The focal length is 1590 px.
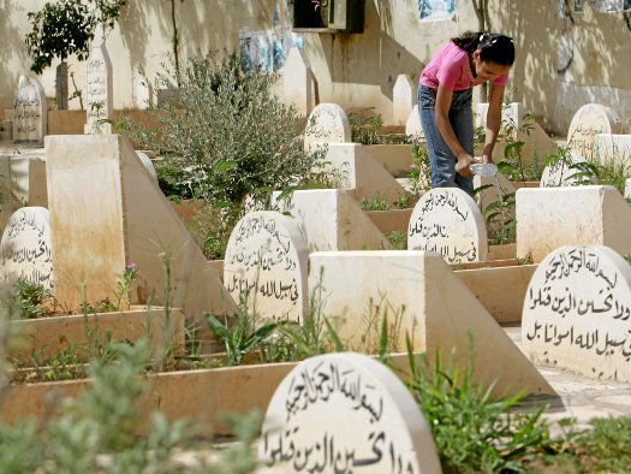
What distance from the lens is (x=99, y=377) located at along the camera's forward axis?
11.7ft

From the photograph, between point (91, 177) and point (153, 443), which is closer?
point (153, 443)

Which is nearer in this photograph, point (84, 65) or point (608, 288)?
point (608, 288)

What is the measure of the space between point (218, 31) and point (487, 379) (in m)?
18.8

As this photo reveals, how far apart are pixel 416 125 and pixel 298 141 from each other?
4.03 metres

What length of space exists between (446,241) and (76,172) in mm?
2787

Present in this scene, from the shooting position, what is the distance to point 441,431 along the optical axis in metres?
4.85

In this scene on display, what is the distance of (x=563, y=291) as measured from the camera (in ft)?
23.7

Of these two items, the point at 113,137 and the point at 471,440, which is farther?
the point at 113,137

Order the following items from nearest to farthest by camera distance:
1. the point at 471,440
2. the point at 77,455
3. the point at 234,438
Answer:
the point at 77,455 → the point at 471,440 → the point at 234,438

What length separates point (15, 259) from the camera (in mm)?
9153

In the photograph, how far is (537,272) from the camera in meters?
7.41

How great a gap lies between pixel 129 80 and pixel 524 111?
11.3 metres

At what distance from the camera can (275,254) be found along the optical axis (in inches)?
326

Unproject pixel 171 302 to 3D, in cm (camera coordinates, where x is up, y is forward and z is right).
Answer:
(-32, 768, -70)

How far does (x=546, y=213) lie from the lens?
9321mm

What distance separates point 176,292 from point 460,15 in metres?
12.9

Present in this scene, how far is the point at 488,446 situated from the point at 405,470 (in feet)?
1.74

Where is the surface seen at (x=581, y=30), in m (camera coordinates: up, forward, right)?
(2.38, 18.40, 3.07)

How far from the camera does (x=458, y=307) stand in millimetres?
6383

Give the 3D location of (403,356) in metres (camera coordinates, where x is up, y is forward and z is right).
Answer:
(-0.46, 6.19, 0.34)

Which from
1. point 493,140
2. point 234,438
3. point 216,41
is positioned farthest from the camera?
point 216,41

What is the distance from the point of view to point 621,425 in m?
5.15
